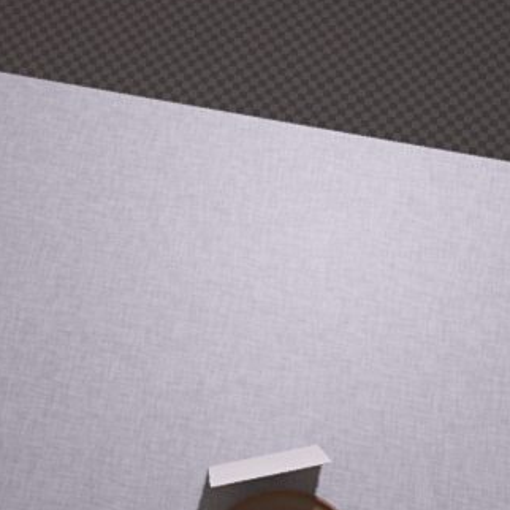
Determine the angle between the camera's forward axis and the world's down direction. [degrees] about 18 degrees
